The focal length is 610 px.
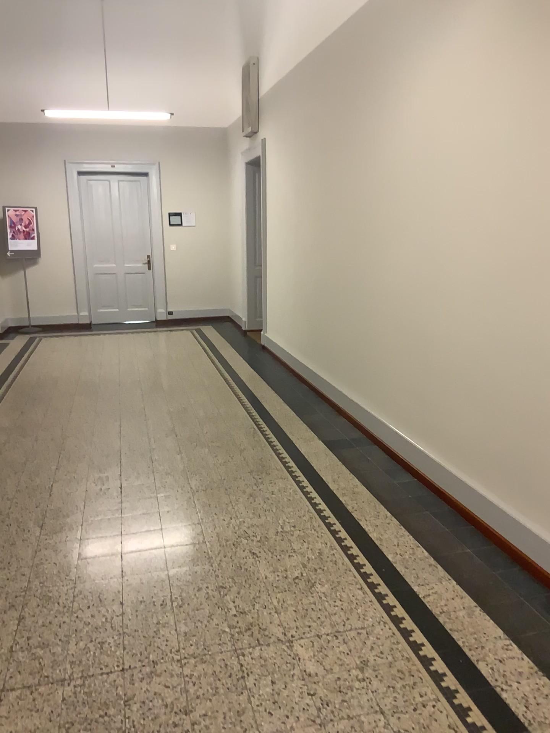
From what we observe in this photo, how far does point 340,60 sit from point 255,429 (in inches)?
114

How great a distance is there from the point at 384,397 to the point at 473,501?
123 centimetres

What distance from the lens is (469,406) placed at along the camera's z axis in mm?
3191

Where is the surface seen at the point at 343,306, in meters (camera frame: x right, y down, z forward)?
(0.56, -0.42, 4.88)

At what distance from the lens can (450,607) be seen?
8.01 ft

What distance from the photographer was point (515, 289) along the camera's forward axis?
2748 mm

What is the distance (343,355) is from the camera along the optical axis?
4.97m

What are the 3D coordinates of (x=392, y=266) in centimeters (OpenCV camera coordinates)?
(78, -60, 398)

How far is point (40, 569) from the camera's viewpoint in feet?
9.00

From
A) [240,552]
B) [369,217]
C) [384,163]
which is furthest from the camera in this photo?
[369,217]

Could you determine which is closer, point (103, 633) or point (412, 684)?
point (412, 684)

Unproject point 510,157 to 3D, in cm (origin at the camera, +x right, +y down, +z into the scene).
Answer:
(105, -90, 272)

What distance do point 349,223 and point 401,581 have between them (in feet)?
9.36

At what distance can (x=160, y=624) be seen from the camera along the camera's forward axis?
236cm

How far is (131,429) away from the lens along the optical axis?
458 centimetres

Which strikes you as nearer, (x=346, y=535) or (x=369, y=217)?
(x=346, y=535)

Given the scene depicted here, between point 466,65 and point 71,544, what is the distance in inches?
120

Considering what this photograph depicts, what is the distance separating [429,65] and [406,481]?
2.38 metres

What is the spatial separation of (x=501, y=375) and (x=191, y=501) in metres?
1.78

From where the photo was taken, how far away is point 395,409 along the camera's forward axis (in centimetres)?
409

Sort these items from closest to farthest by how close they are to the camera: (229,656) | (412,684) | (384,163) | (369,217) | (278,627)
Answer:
(412,684) → (229,656) → (278,627) → (384,163) → (369,217)

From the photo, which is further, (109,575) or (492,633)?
(109,575)

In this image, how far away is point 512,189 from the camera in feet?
8.90
